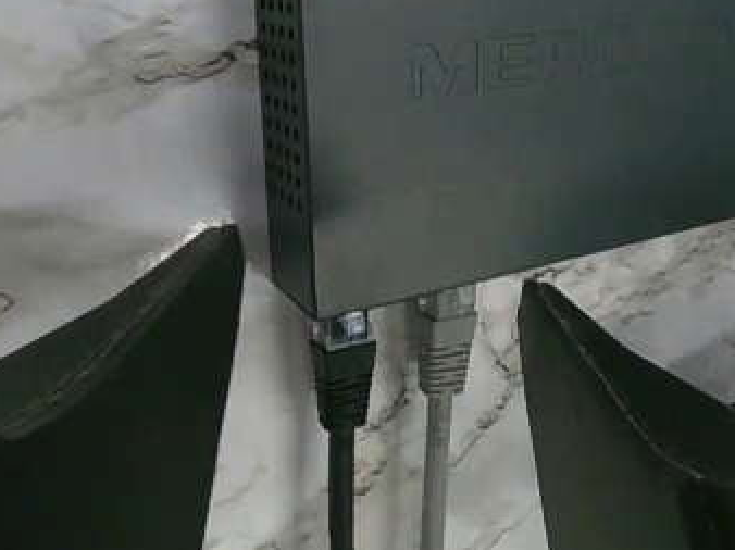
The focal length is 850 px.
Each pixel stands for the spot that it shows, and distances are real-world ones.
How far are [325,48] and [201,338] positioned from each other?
0.062 metres

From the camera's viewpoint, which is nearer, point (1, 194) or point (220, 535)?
point (1, 194)

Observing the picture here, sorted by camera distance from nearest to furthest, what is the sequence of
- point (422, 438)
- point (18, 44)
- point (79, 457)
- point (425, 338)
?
point (79, 457) < point (18, 44) < point (425, 338) < point (422, 438)

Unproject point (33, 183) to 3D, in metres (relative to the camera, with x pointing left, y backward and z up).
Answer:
(0.065, -0.168, 0.018)

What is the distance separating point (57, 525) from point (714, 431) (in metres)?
0.061

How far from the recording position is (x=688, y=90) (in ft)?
0.680

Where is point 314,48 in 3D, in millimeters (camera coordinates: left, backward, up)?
(10, -159, 43)

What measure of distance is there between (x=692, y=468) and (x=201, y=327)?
3.16 inches

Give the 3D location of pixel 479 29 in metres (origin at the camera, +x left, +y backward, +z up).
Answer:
(-0.023, -0.174, 0.051)

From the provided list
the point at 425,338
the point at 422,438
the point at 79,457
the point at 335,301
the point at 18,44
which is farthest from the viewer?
the point at 422,438

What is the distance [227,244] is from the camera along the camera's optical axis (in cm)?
16.7

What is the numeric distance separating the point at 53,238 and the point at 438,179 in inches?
3.13

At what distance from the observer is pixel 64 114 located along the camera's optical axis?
166 mm

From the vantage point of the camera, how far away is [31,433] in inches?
3.26

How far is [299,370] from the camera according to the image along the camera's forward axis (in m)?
0.211

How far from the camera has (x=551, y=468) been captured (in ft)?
0.397

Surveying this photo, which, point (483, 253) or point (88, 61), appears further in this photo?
point (483, 253)

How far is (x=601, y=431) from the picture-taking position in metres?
0.088

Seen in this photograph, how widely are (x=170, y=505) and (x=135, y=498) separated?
0.52 inches

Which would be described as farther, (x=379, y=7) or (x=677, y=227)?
(x=677, y=227)

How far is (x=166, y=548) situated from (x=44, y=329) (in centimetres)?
8.0

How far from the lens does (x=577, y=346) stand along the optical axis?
0.107 metres

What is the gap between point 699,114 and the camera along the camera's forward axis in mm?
212
